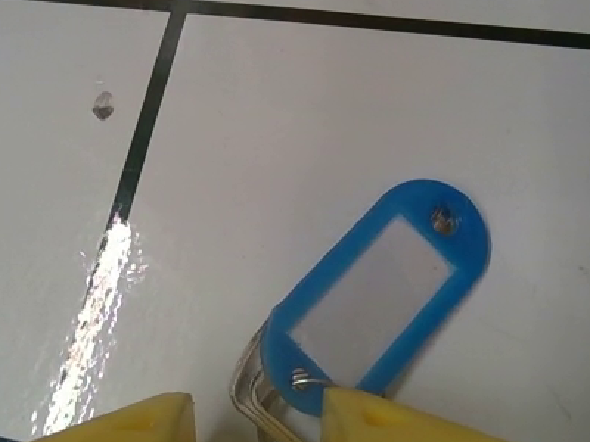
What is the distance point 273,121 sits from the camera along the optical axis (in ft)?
0.398

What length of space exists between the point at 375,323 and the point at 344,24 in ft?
0.218

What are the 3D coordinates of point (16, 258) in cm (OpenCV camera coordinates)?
(-5.6, 0.8, 11.3)

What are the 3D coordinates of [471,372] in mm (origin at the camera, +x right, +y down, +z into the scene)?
(30, 26, 103)

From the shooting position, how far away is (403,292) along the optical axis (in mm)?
106

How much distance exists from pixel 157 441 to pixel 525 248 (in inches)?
2.91

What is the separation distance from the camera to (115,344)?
4.20 inches

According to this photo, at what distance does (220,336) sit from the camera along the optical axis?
0.106 meters

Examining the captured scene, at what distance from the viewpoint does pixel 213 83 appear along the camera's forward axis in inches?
4.93

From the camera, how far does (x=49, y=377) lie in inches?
4.13

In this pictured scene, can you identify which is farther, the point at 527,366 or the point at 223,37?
the point at 223,37

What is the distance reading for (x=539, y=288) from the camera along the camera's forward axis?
10.8cm

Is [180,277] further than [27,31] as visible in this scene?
No

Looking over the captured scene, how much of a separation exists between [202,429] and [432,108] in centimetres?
7.6

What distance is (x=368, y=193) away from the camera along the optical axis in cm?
11.5

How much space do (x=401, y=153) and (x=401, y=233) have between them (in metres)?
0.017

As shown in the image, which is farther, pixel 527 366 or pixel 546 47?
pixel 546 47

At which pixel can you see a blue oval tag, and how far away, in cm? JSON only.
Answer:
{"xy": [379, 290], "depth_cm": 10.7}
